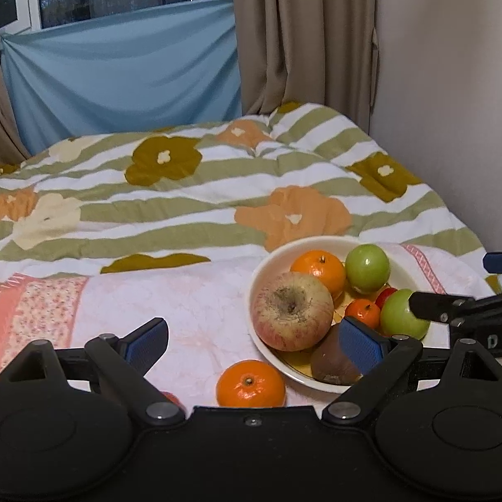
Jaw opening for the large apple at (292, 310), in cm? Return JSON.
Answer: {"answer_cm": 7.1}
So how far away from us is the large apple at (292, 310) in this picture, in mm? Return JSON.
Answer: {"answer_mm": 254}
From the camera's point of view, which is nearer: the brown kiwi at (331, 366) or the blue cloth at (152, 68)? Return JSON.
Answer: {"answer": "brown kiwi"}
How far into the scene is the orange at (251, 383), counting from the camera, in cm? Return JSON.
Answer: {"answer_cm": 23.2}
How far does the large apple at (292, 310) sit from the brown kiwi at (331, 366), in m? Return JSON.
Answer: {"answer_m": 0.060}
